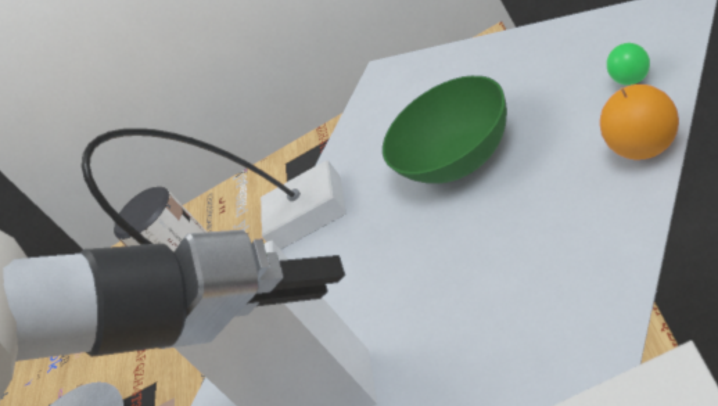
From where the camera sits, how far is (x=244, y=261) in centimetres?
54.0

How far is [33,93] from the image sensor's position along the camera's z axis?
1.31m

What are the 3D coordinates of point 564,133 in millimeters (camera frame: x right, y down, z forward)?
(196, -66, 896)

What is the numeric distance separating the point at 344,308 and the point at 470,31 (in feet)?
1.92

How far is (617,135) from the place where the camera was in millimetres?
787

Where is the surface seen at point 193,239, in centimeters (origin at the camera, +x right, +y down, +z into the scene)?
(-9.4, 2.0, 53.3)

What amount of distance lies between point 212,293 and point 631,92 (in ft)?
1.42

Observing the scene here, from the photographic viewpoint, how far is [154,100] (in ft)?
4.40

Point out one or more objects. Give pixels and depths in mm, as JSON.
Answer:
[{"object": "bowl", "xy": [447, 130], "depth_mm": 986}, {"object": "ball", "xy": [628, 64], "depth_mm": 864}]

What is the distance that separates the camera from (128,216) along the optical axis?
1.01m

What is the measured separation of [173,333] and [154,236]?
0.46 meters

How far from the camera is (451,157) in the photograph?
3.147 feet

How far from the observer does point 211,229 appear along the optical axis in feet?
3.69

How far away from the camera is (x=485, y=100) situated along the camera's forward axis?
3.143 ft
